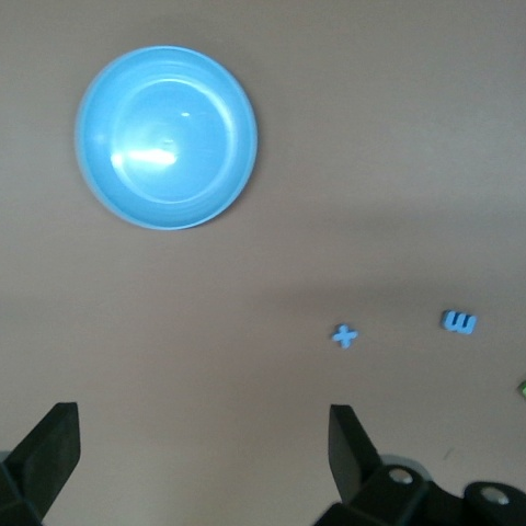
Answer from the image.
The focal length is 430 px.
- sensor-to-blue plate distance: 491 millimeters
- Distance (the cross near (344, 336), the blue plate near (167, 136)): 326 millimeters
- width (the blue plate): 204 millimeters
